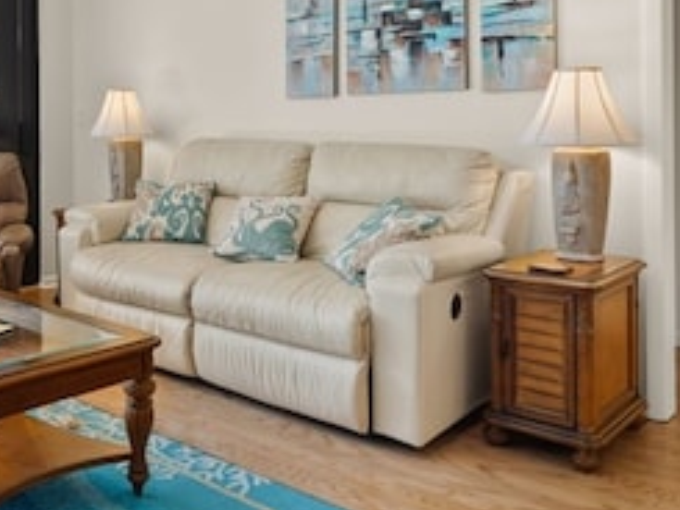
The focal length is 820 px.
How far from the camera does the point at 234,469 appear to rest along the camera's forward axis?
279 centimetres

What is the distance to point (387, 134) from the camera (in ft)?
13.4

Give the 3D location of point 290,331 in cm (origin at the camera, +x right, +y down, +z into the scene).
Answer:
(-20, 27, 313)

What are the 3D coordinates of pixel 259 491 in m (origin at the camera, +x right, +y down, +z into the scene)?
(-0.27, 0.71, 2.65)

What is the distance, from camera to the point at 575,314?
9.92 feet

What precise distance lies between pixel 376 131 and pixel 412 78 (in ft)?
1.06

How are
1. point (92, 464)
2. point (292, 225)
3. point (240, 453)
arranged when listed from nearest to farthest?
1. point (92, 464)
2. point (240, 453)
3. point (292, 225)

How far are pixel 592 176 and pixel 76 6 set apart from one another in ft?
11.8

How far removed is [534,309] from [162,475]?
1.37 meters

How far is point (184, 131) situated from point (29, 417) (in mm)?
2447

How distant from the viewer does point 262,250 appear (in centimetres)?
360

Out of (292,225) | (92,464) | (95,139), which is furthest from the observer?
(95,139)

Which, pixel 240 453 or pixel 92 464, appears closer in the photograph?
pixel 92 464

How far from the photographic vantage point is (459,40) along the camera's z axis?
12.4 ft

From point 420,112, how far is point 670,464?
1675mm

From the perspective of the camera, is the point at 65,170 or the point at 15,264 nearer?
the point at 15,264

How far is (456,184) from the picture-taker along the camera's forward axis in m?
3.59

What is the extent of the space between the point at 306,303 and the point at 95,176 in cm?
283

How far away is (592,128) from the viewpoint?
126 inches

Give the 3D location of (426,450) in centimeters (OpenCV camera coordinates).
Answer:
(26, 65, 313)

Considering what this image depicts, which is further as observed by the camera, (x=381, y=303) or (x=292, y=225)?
(x=292, y=225)

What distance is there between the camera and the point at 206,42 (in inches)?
184

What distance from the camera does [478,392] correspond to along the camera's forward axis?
11.3ft
